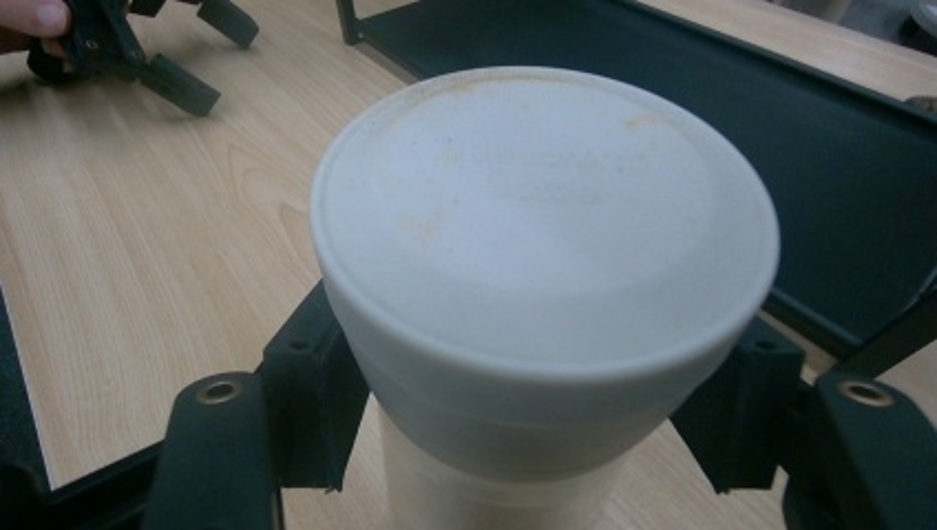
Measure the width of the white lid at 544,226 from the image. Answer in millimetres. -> 59 millimetres
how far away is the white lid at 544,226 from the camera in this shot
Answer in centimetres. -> 6.0 centimetres
